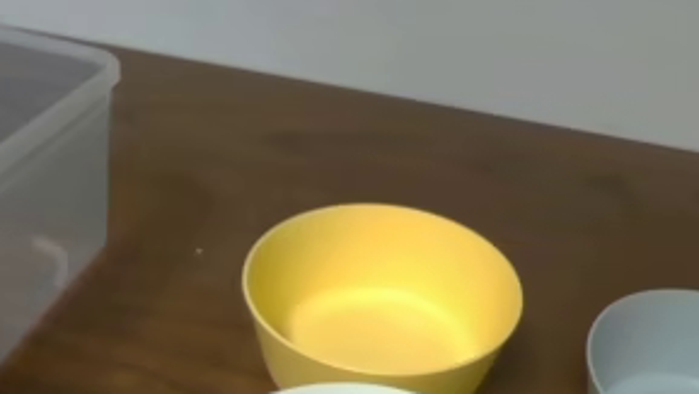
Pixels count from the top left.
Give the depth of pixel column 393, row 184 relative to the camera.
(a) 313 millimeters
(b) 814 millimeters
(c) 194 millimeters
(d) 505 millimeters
(d)
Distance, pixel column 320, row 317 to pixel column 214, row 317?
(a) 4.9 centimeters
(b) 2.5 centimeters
(a)
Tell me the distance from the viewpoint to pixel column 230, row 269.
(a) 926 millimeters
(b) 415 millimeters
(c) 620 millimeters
(b)
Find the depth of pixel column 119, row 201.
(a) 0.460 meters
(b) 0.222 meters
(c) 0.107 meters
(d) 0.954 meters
(a)
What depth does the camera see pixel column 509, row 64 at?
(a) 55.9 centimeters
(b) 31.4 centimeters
(a)
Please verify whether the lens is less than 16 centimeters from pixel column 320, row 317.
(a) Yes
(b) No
(b)
